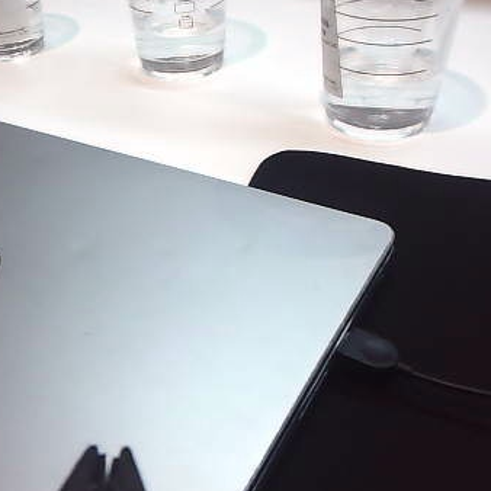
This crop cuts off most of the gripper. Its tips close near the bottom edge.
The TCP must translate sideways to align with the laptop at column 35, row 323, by 5.0 cm left.
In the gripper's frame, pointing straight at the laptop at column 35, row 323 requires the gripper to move down.
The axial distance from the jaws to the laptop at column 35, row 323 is 14.1 cm.
